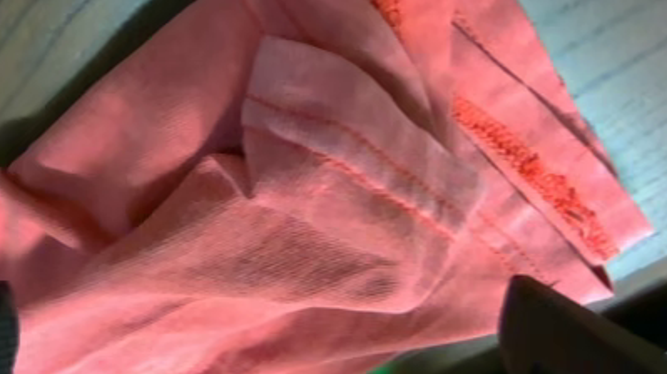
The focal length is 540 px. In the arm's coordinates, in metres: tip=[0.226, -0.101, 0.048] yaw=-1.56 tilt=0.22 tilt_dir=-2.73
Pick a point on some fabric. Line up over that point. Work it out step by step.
Fabric: at (268, 221)
Where the gripper would land: (242, 208)
Gap right in the image ~ 0.006 m
Gap up in the image ~ -0.004 m
Image right, in the arm's axes = (cos(yaw), sin(yaw)) = (cos(-1.56), sin(-1.56)) = (0.011, -1.000)
Image up, in the arm's axes = (-sin(yaw), cos(yaw)) = (1.000, 0.011)
Move = gap right * image right + gap up * image up = 0.006 * (0.011, -1.000) + (-0.004) * (1.000, 0.011) = (-0.004, -0.006) m
New position = tip + move = (0.226, -0.101) + (-0.004, -0.006) = (0.222, -0.107) m
Length of the move = sqrt((-0.004)**2 + (-0.006)**2) = 0.007 m
Lined up already (within 0.02 m)? 0.007 < 0.02, so yes
